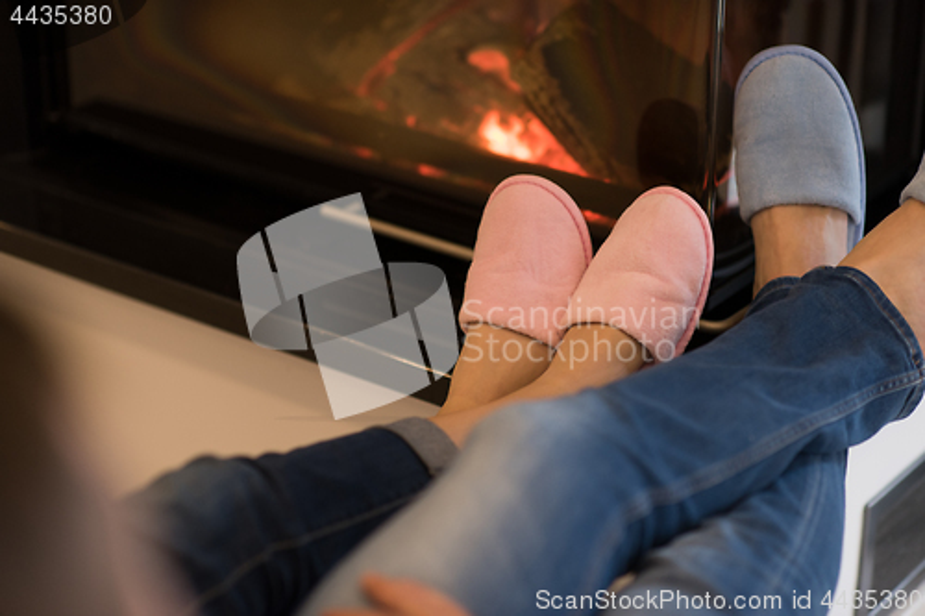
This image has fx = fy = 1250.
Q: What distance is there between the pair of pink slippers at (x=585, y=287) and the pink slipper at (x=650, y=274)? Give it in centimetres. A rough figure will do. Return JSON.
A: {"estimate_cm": 5}
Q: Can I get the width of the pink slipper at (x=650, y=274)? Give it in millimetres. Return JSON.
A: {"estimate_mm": 92}
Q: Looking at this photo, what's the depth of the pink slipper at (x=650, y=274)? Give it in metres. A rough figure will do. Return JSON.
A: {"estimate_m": 0.99}
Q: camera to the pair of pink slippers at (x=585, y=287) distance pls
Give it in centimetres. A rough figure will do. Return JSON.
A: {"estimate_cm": 99}
